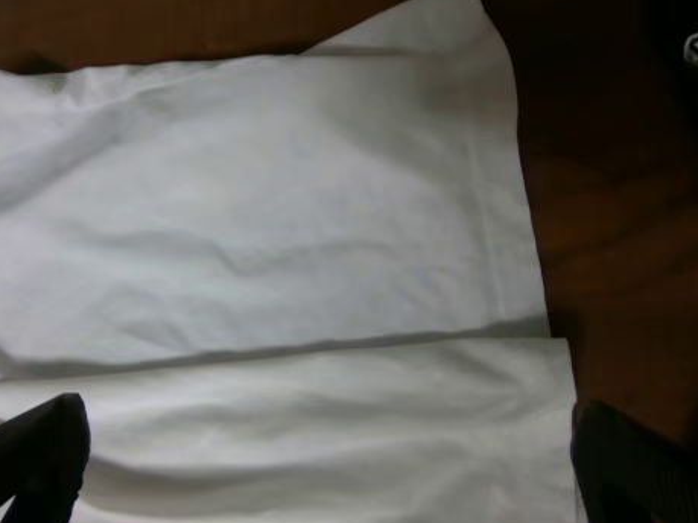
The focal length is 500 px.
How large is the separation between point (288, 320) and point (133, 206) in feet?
0.304

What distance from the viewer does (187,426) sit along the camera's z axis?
24.4cm

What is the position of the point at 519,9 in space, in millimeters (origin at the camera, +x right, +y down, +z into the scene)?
(72, -107, 209)

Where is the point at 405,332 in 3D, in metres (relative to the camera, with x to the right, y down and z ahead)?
(0.025, 0.032, 0.224)

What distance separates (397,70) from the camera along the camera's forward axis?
219 millimetres

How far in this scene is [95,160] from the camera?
0.234 m

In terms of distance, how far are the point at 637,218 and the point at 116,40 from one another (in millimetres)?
256

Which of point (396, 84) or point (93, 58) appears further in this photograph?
point (93, 58)

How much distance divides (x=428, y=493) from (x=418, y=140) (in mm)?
159

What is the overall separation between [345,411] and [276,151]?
125mm

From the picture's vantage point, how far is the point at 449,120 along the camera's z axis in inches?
8.52

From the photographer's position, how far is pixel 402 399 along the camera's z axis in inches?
8.78

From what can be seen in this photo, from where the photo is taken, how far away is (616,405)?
210 millimetres

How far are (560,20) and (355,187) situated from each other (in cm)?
11.0

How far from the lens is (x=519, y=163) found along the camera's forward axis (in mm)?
212

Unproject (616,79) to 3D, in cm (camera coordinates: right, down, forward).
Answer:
(10.9, -7.5, 20.4)

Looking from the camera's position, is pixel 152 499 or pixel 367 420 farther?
pixel 152 499

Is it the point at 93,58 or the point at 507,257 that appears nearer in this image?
the point at 507,257

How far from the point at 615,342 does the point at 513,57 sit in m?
0.128

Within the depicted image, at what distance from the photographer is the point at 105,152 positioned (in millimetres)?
233

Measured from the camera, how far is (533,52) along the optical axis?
8.24 inches
